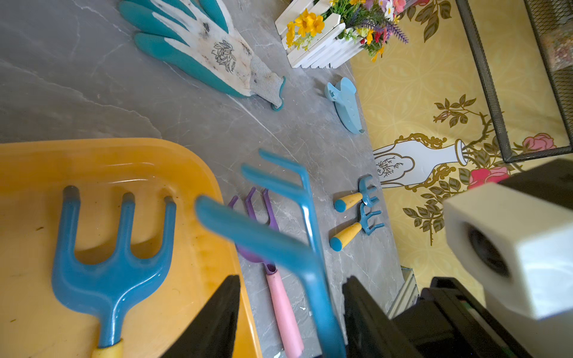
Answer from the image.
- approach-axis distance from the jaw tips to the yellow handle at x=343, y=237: 220 millimeters
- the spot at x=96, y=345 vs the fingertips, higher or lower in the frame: lower
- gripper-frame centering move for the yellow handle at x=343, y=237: 103 millimeters to the right, then 181 millimeters down
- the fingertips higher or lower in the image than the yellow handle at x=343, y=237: lower
